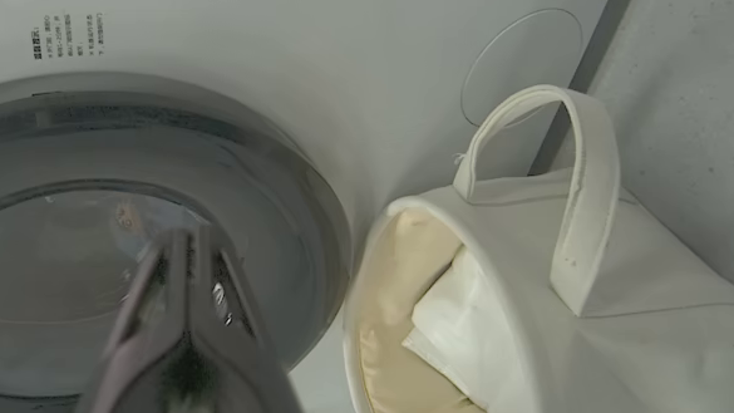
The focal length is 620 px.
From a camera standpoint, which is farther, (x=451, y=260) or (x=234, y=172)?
(x=451, y=260)

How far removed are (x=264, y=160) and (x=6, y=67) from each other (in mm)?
187

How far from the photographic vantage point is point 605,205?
38.8 cm

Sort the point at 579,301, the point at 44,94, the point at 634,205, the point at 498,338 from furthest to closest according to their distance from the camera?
the point at 498,338
the point at 634,205
the point at 579,301
the point at 44,94

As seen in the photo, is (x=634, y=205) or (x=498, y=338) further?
(x=498, y=338)

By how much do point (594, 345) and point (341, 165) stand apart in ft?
0.721

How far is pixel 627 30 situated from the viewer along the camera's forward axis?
1.867ft

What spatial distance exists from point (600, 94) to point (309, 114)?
0.275m

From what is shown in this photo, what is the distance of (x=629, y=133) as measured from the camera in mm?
589

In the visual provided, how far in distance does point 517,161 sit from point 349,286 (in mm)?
190

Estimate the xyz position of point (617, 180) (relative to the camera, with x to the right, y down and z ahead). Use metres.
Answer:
(0.135, -0.016, 0.391)

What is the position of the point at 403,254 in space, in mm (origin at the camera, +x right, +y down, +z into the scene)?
(31, 44, 617)

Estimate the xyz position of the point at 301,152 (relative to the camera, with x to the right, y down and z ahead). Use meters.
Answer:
(-0.050, -0.041, 0.479)

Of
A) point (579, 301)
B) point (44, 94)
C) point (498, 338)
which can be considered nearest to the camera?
point (44, 94)

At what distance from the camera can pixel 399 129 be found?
53.7cm

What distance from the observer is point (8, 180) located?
14.96 inches

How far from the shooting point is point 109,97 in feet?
1.184

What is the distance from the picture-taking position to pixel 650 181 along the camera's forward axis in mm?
581

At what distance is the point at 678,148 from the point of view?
1.818 ft

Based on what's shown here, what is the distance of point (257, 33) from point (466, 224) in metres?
0.195

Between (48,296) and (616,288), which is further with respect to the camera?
(48,296)

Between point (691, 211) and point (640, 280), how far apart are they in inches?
4.59

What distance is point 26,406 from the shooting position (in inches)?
22.86
